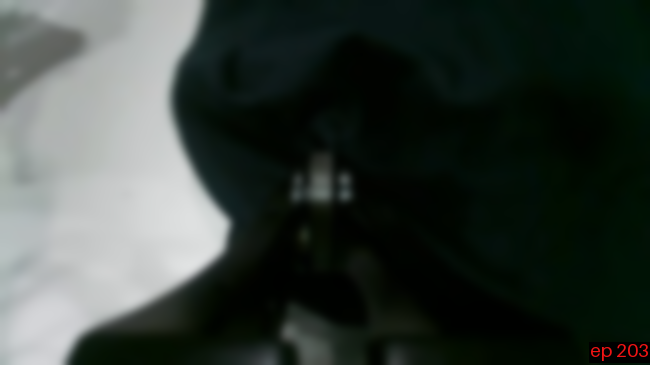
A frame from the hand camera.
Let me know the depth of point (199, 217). approximately 148 mm
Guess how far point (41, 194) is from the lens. approximately 153 mm
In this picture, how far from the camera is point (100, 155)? approximately 156 mm
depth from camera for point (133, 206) approximately 151 mm
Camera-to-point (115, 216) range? approximately 150 mm
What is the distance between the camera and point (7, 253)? approximately 149 mm
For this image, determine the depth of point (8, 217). approximately 152 mm
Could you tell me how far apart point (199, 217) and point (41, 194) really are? approximately 93 mm
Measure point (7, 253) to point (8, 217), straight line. approximately 20 mm
